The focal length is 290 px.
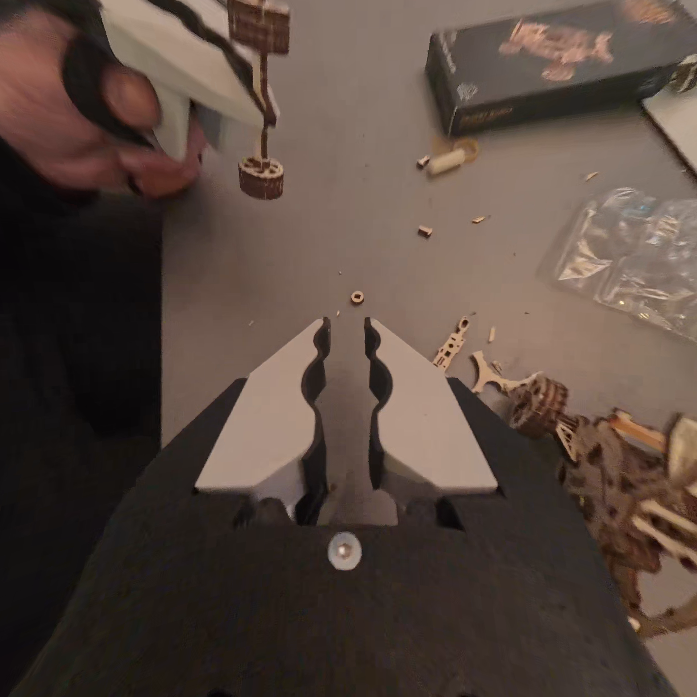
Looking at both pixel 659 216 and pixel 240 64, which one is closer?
pixel 240 64

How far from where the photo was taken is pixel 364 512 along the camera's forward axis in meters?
0.158

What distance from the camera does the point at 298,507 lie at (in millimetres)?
160

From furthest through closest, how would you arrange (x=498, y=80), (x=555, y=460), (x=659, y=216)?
(x=498, y=80)
(x=659, y=216)
(x=555, y=460)

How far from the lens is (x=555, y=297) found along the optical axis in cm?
18.8

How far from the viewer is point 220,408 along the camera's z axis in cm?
8.2

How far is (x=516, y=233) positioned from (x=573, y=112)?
0.126 m

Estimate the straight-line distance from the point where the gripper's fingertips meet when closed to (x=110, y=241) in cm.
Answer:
25.7

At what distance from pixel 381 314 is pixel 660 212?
0.602ft

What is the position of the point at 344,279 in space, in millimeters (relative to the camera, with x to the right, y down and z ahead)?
(-3, -48, 205)

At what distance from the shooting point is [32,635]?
17.2cm

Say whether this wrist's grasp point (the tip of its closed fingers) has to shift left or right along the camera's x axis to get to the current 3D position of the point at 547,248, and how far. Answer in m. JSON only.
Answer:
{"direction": "right", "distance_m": 0.135}

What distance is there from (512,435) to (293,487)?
0.185 ft

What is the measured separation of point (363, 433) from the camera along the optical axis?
0.562 feet

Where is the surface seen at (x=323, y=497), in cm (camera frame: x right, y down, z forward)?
(-1.4, 8.2, 16.1)

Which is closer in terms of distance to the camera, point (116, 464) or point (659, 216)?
point (659, 216)

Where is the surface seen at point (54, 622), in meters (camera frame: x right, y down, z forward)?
(-0.177, 0.165, 0.176)

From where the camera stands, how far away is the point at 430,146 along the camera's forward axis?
23.7cm

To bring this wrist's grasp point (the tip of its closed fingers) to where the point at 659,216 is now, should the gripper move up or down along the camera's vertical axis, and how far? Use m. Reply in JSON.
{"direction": "up", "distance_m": 0.067}

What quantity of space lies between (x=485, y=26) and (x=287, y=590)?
379mm

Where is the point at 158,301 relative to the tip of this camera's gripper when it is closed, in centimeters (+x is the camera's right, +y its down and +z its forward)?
(-16.5, -2.5, 10.0)

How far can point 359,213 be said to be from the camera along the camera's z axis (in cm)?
22.2

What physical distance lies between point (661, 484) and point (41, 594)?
1.045 feet

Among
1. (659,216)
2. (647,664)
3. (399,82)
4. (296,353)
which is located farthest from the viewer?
(399,82)

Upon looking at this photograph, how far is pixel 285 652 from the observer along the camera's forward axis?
0.039 metres

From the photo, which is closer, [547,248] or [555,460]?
[555,460]

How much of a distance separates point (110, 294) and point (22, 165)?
0.316ft
